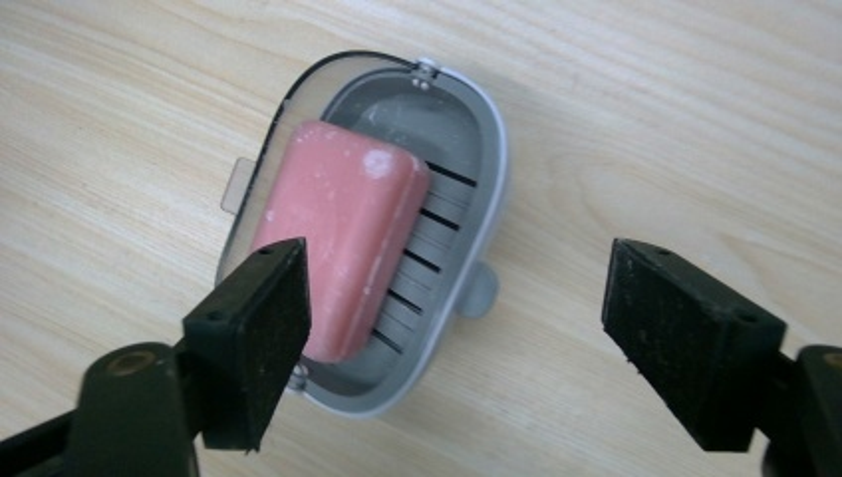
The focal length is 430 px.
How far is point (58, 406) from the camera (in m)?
0.229
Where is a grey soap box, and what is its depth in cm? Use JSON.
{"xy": [404, 102], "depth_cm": 17.2}
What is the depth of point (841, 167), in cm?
18.2
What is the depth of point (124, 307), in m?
0.220
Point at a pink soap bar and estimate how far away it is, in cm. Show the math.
Pixel: (352, 183)
Edge pixels: (263, 216), (394, 268)
Span in pixels = √((394 − 263)² + (268 − 216)²) = 141 px
Physical span ≈ 5.7 cm
Distance = focal length × physical span ÷ span in pixels = 430 × 5.7 ÷ 141 = 17.4 cm
